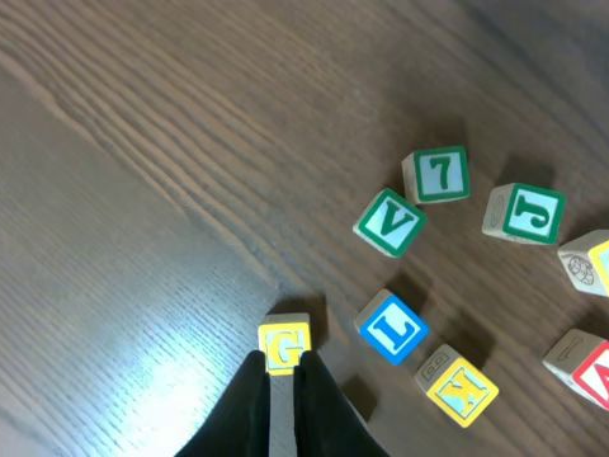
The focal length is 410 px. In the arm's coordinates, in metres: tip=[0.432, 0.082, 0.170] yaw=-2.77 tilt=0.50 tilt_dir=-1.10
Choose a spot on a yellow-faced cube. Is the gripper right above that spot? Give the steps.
Yellow-faced cube: at (284, 340)
Where the gripper would land: (290, 291)
Offset right in the image ≈ -0.003 m
Offset up in the image ≈ -0.026 m
Image right, in the arm's axes = (cos(yaw), sin(yaw)) = (cos(-2.77), sin(-2.77)) = (-0.932, -0.363)
Image up, in the arm's axes = (-sin(yaw), cos(yaw)) = (0.363, -0.932)
Move = offset right * image right + offset up * image up = -0.003 * (-0.932, -0.363) + (-0.026) * (0.363, -0.932) = (-0.007, 0.025) m
Goal = tip + move = (0.432, 0.082) + (-0.007, 0.025) = (0.425, 0.107) m
Length of the move = sqrt((-0.007)^2 + 0.025^2) = 0.026 m
Lined up (within 0.02 m)? 0.026 >= 0.02, so no
